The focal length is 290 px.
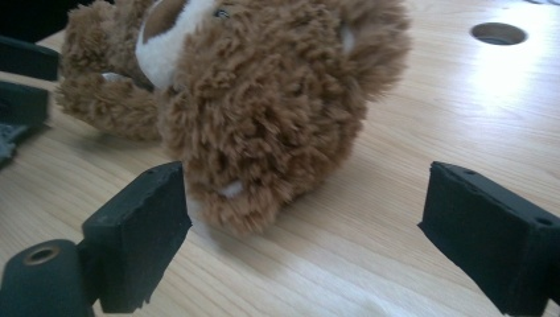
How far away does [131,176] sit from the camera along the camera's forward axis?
0.712ft

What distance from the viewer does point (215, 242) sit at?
0.571 ft

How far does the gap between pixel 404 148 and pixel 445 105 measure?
64 millimetres

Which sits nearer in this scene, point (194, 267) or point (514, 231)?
point (514, 231)

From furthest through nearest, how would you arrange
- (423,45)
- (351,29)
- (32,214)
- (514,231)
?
1. (423,45)
2. (32,214)
3. (351,29)
4. (514,231)

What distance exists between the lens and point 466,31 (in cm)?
30.5

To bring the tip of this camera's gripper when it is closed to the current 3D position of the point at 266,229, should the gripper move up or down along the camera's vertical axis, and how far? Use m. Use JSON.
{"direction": "down", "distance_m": 0.037}

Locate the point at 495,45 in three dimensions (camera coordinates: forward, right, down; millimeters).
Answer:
(283, 215, -112)

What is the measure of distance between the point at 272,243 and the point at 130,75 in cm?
16.1

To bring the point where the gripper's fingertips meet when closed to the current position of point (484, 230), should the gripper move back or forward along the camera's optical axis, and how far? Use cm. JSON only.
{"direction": "back", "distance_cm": 4.2}

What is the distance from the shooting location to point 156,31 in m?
0.15

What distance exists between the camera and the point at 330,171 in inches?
6.77

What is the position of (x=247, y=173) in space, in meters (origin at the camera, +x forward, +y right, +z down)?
(0.148, -0.016, 0.008)

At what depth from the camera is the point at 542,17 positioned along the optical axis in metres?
0.31

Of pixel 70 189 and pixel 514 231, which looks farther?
pixel 70 189

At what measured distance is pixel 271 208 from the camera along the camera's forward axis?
15.4cm

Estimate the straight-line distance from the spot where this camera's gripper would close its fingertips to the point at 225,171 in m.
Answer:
0.05

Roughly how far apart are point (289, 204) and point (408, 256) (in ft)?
0.24

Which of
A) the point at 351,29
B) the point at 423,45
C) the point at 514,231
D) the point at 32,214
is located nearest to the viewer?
the point at 514,231

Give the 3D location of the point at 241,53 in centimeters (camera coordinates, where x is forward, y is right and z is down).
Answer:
(13.7, -1.8, -5.0)

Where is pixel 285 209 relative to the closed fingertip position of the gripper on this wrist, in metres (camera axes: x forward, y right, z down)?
(0.072, -0.005, 0.026)

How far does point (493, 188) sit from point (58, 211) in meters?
0.25

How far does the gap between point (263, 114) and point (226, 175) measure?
0.04m

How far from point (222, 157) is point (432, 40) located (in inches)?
10.83

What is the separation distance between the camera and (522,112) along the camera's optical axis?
8.65 inches

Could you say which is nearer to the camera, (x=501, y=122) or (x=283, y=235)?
(x=283, y=235)

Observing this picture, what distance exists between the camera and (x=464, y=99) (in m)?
0.23
